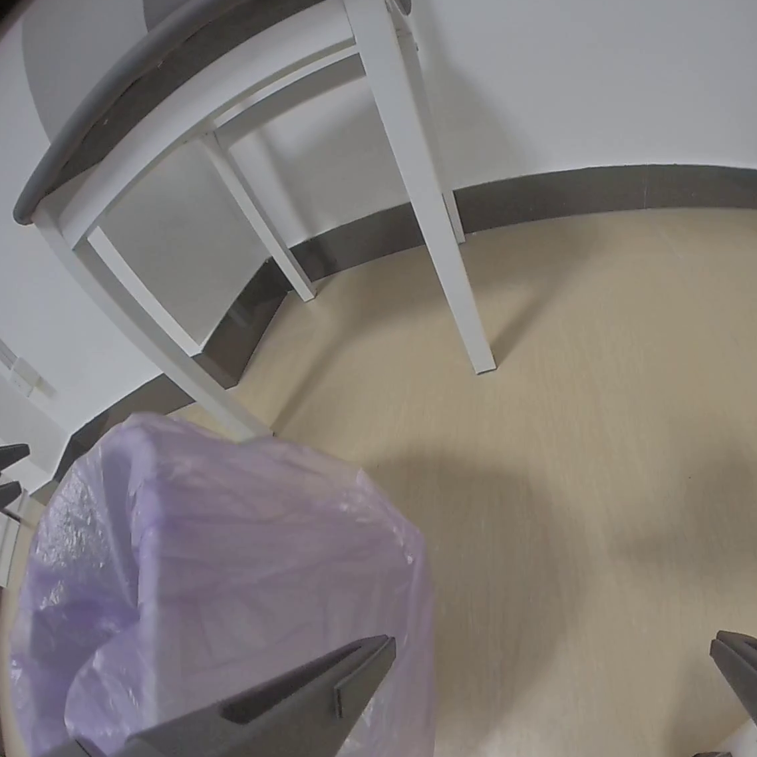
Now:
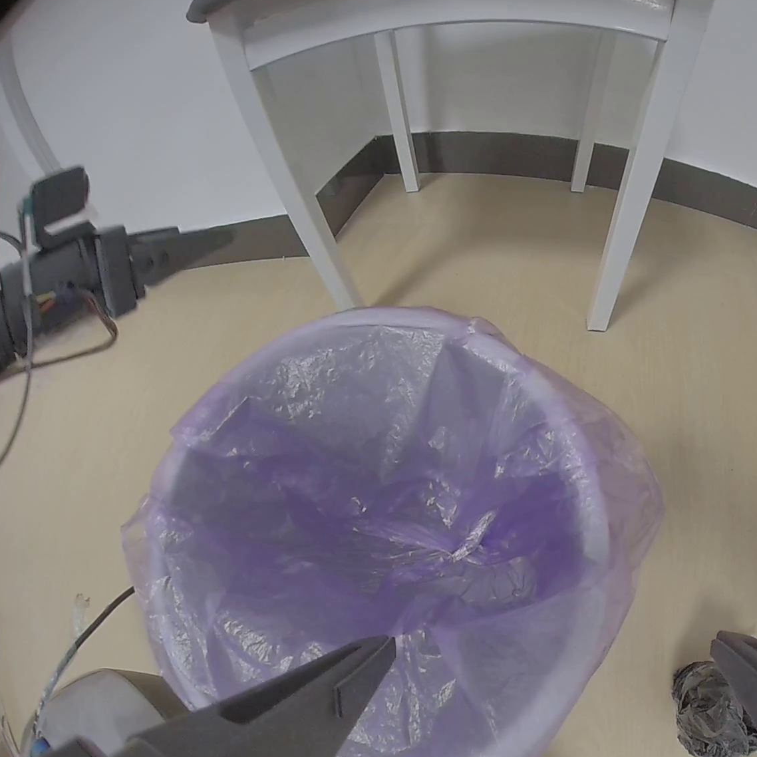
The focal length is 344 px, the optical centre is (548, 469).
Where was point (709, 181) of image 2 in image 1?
[585, 180]
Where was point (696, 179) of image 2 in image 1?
[572, 182]
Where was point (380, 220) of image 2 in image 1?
[283, 336]
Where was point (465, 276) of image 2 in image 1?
[354, 363]
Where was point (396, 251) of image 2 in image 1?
[295, 360]
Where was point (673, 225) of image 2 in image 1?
[563, 237]
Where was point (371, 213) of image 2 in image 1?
[276, 332]
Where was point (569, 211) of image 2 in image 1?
hidden
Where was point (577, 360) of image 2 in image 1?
[468, 410]
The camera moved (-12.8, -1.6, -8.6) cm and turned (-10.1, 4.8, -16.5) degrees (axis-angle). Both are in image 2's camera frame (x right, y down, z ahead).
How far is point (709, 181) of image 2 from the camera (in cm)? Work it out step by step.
Match in image 1: (585, 180)
Lens distortion: too large to triangulate
Depth ≈ 52.7 cm
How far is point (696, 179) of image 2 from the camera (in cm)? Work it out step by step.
Match in image 1: (572, 182)
Lens distortion: too large to triangulate
Depth ≈ 52.7 cm
